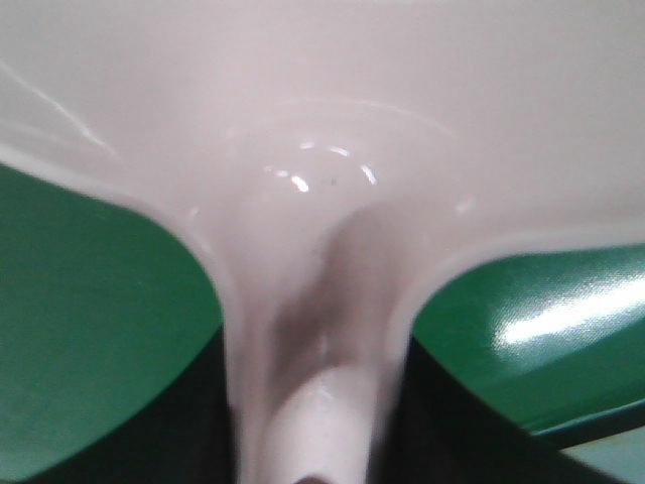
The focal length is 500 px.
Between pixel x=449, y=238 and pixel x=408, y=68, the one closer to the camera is pixel x=408, y=68.
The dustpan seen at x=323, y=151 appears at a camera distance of 11.8 cm.
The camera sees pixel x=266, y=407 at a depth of 13.2 cm.
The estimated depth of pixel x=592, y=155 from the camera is 11.7 cm.
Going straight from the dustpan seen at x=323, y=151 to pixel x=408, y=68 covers 2.7 cm.
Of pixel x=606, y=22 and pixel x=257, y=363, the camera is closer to pixel x=606, y=22.
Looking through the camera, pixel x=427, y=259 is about 16.5 cm away.
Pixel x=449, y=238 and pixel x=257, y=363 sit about 6.9 cm from each other.
